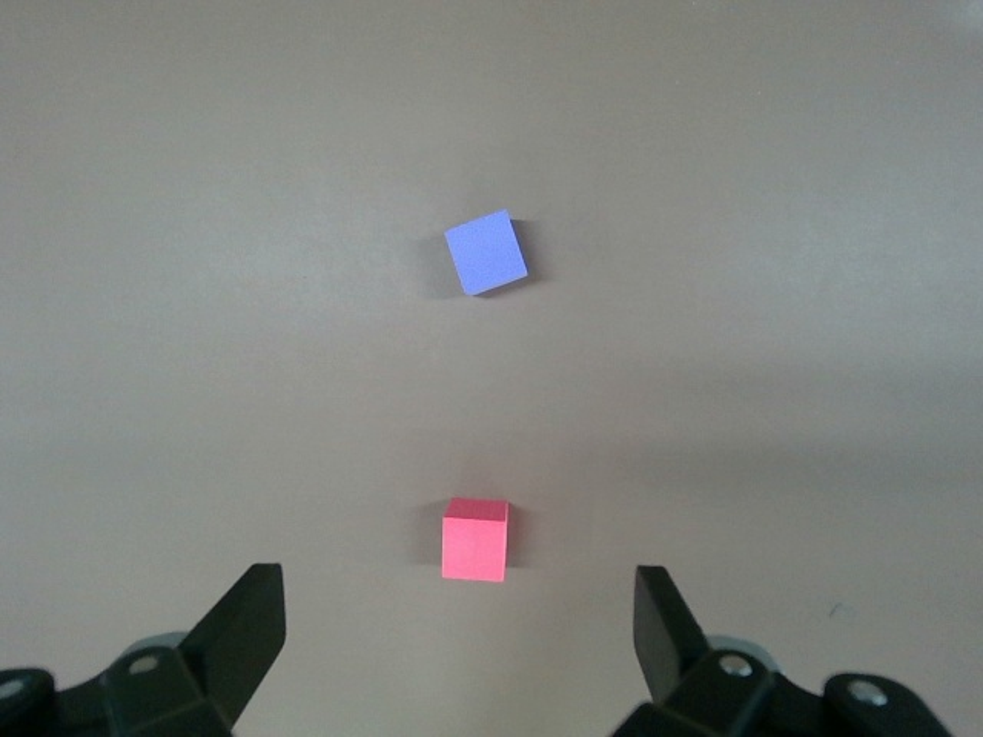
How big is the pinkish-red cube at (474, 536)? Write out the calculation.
Actual span: about 7.9 cm
Edges: (472, 581), (477, 500)
Span in pixels = sqrt((477 - 472)^2 + (581 - 500)^2) = 81 px
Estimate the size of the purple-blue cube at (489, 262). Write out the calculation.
Actual span: about 6.6 cm
Edges: (475, 218), (498, 288)
Span in pixels = sqrt((498 - 475)^2 + (288 - 218)^2) = 74 px
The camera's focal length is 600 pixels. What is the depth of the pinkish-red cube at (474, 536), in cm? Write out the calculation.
Depth = focal length * actual span / span in pixels = 600 * 7.9 / 81 = 58.5 cm
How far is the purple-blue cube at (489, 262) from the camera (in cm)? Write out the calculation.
Depth = focal length * actual span / span in pixels = 600 * 6.6 / 74 = 53.5 cm
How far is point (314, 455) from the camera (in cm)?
63.1
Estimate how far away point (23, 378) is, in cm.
63.7
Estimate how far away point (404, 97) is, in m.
0.582
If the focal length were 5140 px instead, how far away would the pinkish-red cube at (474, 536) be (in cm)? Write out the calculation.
Depth = focal length * actual span / span in pixels = 5140 * 7.9 / 81 = 501.3 cm
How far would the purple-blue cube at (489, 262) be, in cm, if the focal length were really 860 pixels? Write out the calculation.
Depth = focal length * actual span / span in pixels = 860 * 6.6 / 74 = 76.7 cm
